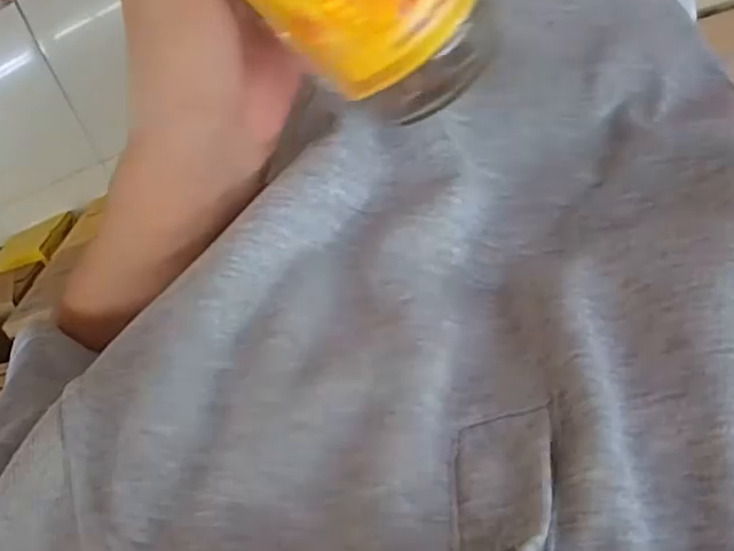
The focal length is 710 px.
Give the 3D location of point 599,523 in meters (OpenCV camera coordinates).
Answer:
(0.056, 0.061, 0.158)

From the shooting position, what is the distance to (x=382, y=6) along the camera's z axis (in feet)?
0.630

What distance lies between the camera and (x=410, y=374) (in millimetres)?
204

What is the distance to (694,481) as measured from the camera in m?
0.165

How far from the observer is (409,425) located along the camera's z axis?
0.631 ft

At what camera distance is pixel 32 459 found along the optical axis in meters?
0.214

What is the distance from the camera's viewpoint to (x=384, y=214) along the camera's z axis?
0.260 meters

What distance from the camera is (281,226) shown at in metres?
0.253

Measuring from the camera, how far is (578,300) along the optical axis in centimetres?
21.2

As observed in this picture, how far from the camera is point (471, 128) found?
0.936ft
